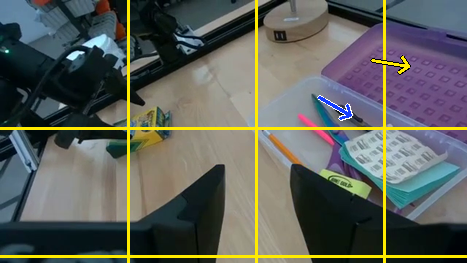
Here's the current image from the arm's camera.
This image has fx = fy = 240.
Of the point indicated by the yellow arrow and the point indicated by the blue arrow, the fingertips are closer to the point indicated by the blue arrow.
